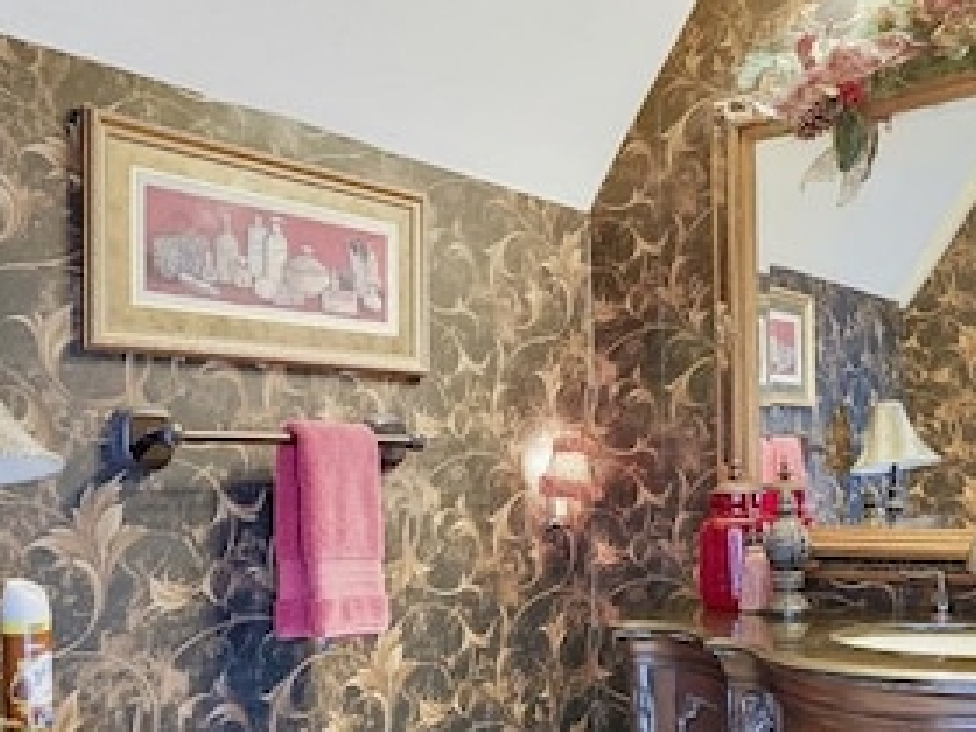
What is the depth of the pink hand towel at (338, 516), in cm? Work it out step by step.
Edges: (327, 419), (331, 639)
Actual size: about 37.4 cm
Size in the image = sqrt((331 - 327)^2 + (639 - 419)^2) = 220 px
Focal length: about 1130 px
Distance = focal length * actual size / size in the image = 1130 * 37.4 / 220 = 192.1 cm
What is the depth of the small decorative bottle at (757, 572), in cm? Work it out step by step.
Edges: (755, 539), (755, 614)
Actual size: about 14.5 cm
Size in the image = 614 - 539 = 75 px
Distance = focal length * actual size / size in the image = 1130 * 14.5 / 75 = 218.5 cm
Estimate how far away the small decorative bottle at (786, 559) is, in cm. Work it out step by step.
Edges: (786, 484), (786, 618)
Actual size: about 25.7 cm
Size in the image = 618 - 484 = 134 px
Distance = focal length * actual size / size in the image = 1130 * 25.7 / 134 = 216.7 cm
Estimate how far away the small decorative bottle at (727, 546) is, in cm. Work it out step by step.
Edges: (741, 480), (706, 612)
Actual size: about 27.2 cm
Size in the image = sqrt((741 - 706)^2 + (612 - 480)^2) = 137 px
Distance = focal length * actual size / size in the image = 1130 * 27.2 / 137 = 224.4 cm
